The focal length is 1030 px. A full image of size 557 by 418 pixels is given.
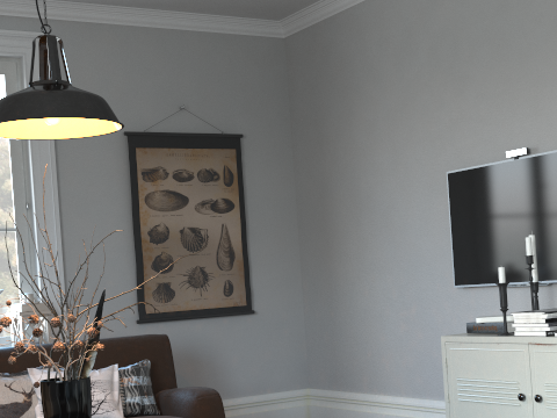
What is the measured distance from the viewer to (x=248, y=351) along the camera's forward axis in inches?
255

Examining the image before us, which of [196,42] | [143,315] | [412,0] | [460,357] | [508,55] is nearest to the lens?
[460,357]

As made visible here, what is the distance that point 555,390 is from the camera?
4.06 metres

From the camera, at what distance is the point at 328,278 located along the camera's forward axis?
21.1 ft

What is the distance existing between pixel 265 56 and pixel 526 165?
239 centimetres

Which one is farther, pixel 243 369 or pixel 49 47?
pixel 243 369

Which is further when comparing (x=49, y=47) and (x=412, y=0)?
(x=412, y=0)

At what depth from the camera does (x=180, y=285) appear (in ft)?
20.5

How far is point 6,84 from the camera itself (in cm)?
593

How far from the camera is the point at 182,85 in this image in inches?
253

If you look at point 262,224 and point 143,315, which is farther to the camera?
point 262,224

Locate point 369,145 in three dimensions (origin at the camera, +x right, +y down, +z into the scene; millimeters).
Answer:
(534, -367, 6043)

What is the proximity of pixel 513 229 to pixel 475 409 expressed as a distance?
95cm

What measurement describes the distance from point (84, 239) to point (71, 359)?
2.34 meters

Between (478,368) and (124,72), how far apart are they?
9.67 ft

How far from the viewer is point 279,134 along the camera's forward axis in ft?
22.2

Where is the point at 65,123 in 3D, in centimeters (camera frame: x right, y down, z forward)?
(-82, -32, 403)

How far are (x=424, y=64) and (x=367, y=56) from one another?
0.54 metres

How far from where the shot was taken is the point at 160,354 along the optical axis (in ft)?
18.1

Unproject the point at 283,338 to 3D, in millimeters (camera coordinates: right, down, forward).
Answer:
(34, 837, 6619)

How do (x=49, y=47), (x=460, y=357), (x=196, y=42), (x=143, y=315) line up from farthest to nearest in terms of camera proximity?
(x=196, y=42), (x=143, y=315), (x=460, y=357), (x=49, y=47)

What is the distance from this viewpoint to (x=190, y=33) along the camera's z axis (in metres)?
6.50

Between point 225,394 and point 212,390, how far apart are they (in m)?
1.27
